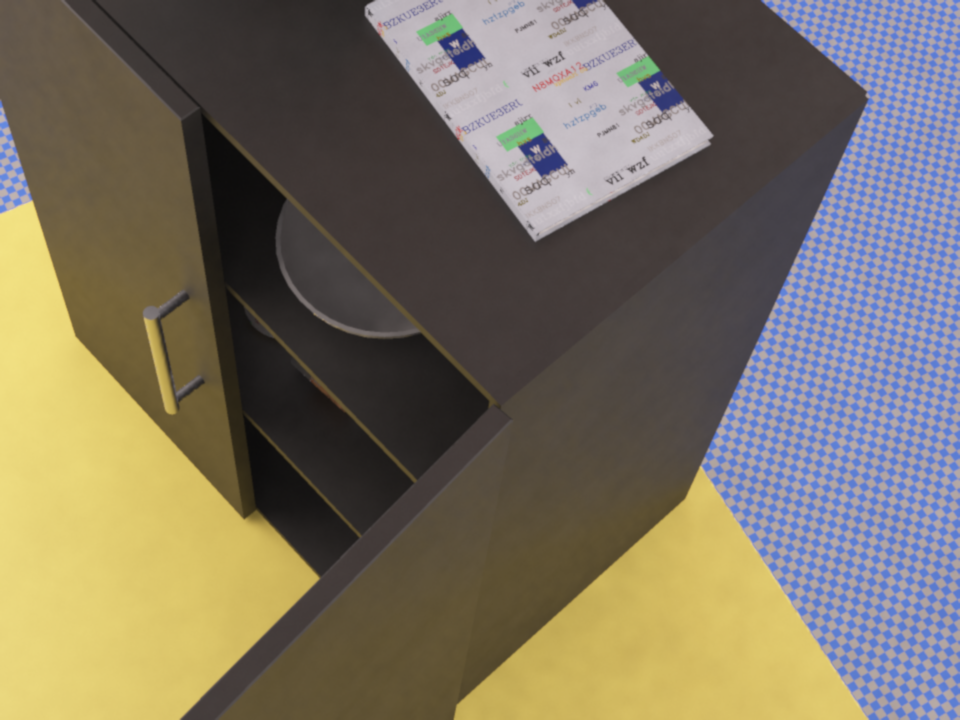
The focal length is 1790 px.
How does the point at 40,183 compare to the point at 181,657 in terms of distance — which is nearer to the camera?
the point at 40,183

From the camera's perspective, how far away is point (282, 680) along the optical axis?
0.93 m

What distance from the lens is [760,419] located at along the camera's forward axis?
95.97 inches

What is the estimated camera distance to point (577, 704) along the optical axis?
61.22 inches

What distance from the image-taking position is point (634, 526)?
61.01 inches

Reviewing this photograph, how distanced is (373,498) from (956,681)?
3.876 ft

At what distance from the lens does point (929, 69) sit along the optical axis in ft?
8.88

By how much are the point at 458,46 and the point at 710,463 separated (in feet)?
4.71

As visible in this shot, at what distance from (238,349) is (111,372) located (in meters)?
0.26

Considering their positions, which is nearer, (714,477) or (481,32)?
(481,32)

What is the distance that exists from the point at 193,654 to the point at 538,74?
72.1 cm

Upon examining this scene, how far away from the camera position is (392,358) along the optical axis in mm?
1203

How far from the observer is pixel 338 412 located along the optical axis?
1.42 m

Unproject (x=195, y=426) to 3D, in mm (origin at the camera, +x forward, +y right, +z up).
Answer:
(1514, -240, -56)

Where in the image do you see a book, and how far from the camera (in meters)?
(543, 98), 1.032 meters

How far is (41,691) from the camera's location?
60.25 inches

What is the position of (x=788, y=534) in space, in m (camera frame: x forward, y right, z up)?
(2.368, 0.408, -0.231)
